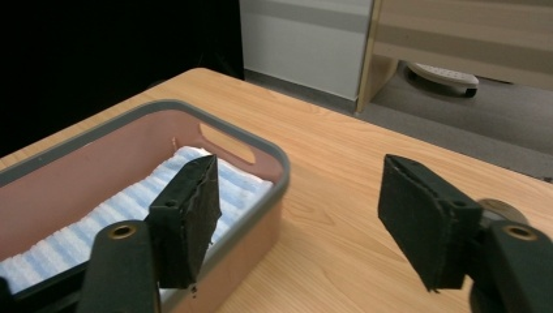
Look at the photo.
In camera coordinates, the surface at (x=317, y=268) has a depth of 9.9 in.
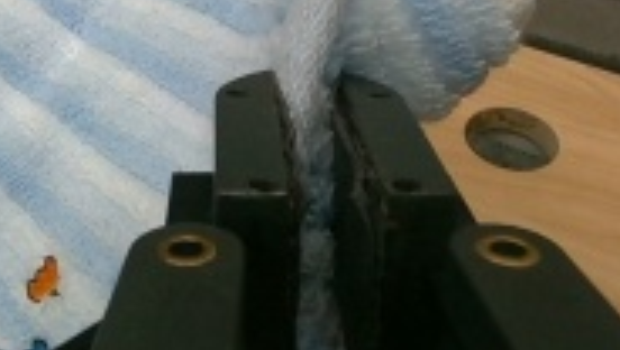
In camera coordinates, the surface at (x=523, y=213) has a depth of 14.9 in.
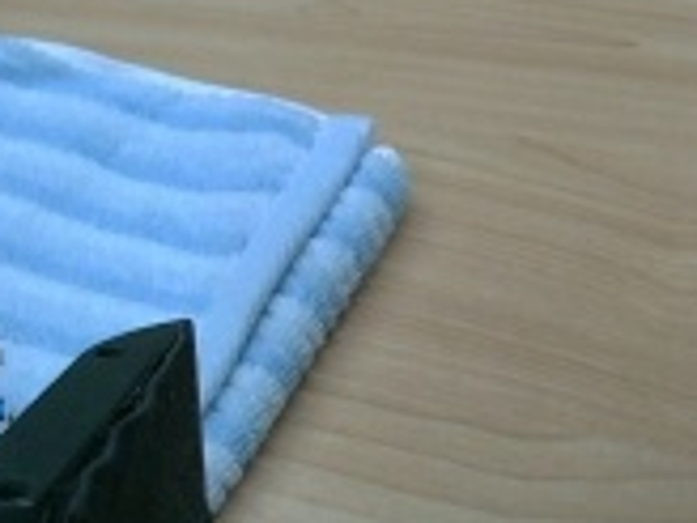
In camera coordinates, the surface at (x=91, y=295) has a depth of 8.4 in.
